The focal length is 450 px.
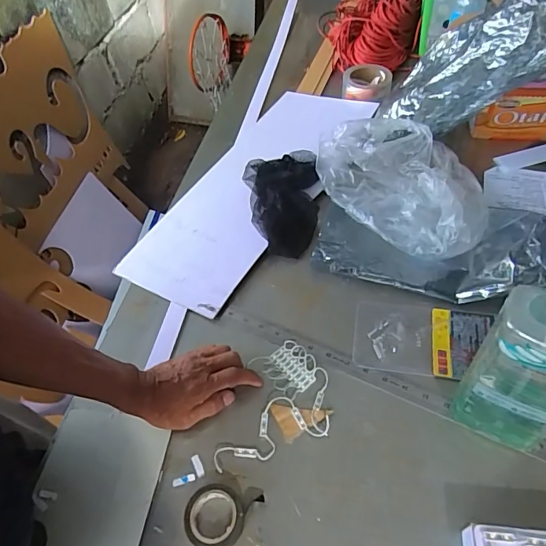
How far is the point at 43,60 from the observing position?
1.309 m

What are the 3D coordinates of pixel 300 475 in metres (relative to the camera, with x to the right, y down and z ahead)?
(0.031, 0.224, 0.519)

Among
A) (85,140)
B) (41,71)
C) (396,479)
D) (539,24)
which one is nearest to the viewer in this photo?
(396,479)

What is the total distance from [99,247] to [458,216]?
4.145 ft

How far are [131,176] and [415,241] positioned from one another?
1440 millimetres

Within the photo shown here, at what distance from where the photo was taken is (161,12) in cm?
190.3

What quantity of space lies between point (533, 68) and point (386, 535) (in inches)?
25.02

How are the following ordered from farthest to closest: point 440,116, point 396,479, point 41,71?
point 41,71 → point 440,116 → point 396,479

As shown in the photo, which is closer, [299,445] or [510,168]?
[299,445]

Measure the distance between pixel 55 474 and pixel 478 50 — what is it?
2.622 ft

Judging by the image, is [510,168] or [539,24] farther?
[510,168]

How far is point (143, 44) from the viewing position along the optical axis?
1.837 meters

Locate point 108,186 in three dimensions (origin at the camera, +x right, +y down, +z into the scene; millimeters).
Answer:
(-617, -329, 1654)

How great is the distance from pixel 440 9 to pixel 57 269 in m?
1.262

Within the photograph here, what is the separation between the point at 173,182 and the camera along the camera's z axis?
75.54 inches

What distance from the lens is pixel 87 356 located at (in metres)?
0.487

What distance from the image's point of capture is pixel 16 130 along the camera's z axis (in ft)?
4.100

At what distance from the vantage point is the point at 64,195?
1.456 meters

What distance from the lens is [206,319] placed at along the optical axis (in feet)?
2.125

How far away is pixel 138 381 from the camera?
54.1cm

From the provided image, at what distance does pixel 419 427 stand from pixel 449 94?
20.21 inches

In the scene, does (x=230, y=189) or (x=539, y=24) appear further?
(x=230, y=189)

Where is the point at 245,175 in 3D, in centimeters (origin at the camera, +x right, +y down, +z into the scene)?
(-4.7, -17.1, 76.3)
